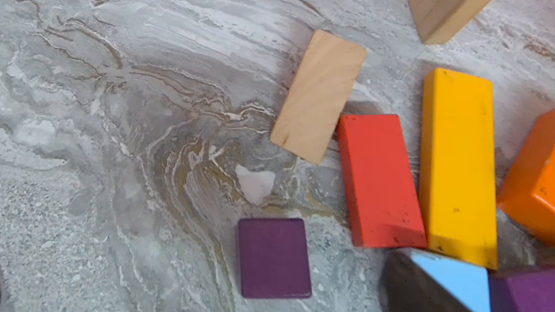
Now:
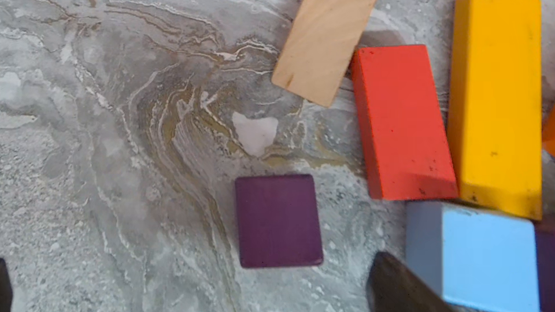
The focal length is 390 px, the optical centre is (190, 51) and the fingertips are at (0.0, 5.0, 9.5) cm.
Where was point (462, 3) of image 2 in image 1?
[429, 82]
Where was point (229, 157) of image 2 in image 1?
[232, 204]
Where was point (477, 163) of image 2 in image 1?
[442, 218]
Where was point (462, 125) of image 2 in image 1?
[430, 185]
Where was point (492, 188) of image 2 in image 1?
[455, 240]
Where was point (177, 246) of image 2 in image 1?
[185, 282]
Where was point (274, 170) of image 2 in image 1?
[271, 217]
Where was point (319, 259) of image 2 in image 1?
[310, 295]
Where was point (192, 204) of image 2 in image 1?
[199, 244]
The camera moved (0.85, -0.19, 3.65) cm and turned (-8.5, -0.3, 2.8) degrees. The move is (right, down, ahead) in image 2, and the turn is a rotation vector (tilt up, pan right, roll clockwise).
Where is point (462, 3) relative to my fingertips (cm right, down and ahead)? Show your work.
Match in image 1: (429, 82)
Lens distortion: small
Corrected for the turn = (429, 82) rotated by (8.5, 0.3, -2.8) degrees = (432, 12)
Shift in x = 432 - 462 = -30 px
Pixels from centre = 432 - 190 = 242 px
Depth = (focal length * move right - pixels from centre * move ahead) / shift = (390 * 0.85 - 242 * 3.65) / (-30) = (331.5 - 883.3) / (-30) = -551.8 / (-30) = 18.4 cm
Right of the camera: about 12.8 cm
Down from the camera: about -2.1 cm
From the fingertips = (right, down, depth) - fingertips = (12.8, -2.1, 18.4) - (0.0, 5.0, 9.5) = (12.8, -7.1, 8.9) cm
If I closed now, would that point be between the fingertips? no
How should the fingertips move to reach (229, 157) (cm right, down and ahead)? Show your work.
Match in image 1: (232, 204)
Lens distortion: small, but non-square pixels can throw off triangulation
Estimated depth: about 17.8 cm
Right of the camera: about 1.8 cm
Down from the camera: about 4.5 cm
From the fingertips = (right, down, depth) - fingertips = (1.8, 4.5, 17.8) - (0.0, 5.0, 9.5) = (1.8, -0.5, 8.3) cm
If I closed now, would that point be between the fingertips? no
